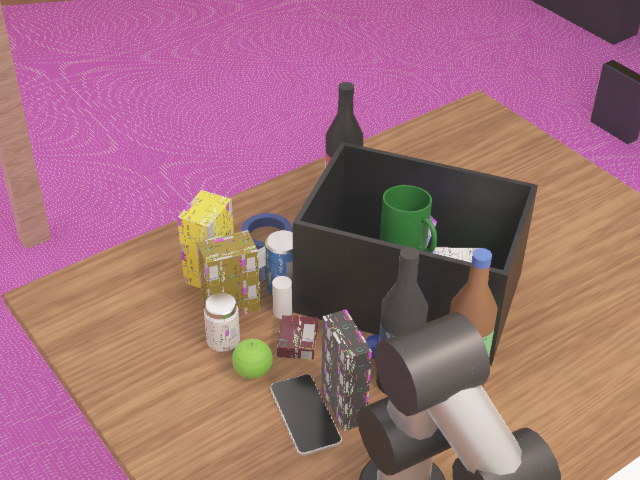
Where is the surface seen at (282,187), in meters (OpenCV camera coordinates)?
(-0.081, -0.114, 2.188)

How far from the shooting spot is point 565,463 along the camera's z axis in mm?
1645

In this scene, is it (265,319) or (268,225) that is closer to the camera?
(265,319)

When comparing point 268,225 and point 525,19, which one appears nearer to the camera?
point 268,225

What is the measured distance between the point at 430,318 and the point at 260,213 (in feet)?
1.65

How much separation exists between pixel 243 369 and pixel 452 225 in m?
0.51

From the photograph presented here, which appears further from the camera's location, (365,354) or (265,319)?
(265,319)

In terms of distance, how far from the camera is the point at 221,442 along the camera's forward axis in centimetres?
166.9

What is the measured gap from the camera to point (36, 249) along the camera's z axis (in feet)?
10.19

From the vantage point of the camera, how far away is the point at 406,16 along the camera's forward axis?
13.923 ft

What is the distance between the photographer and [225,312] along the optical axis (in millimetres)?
1759

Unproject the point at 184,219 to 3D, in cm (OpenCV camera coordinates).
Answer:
(-24.7, -3.7, 184.4)

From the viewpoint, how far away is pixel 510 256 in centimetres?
169.6

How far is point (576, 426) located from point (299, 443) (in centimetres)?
46.8

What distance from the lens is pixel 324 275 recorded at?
180.9 cm

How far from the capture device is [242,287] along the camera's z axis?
184.8cm

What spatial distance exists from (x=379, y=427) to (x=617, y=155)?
2.36m
